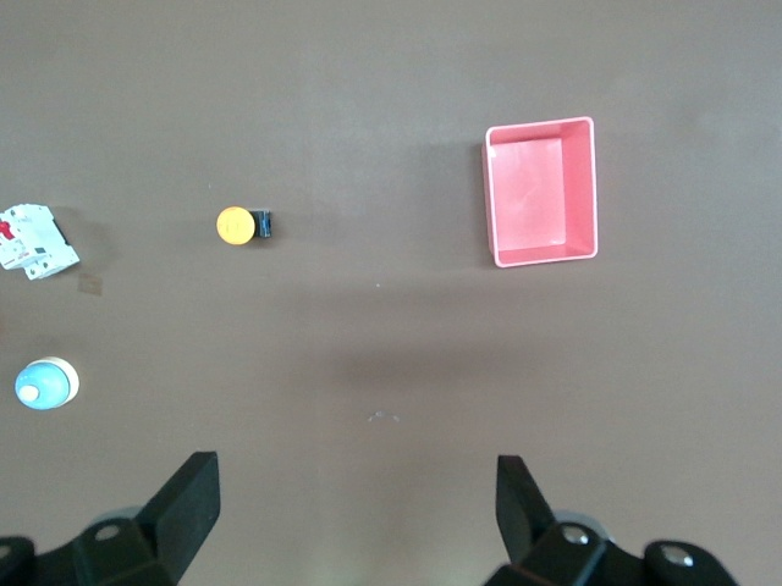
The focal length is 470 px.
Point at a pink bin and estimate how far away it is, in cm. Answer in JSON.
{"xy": [539, 165], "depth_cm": 54.6}
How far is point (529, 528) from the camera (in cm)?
11.4
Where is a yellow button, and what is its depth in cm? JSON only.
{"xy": [235, 220], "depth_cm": 47.9}
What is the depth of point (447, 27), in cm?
52.1
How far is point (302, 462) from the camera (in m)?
0.620
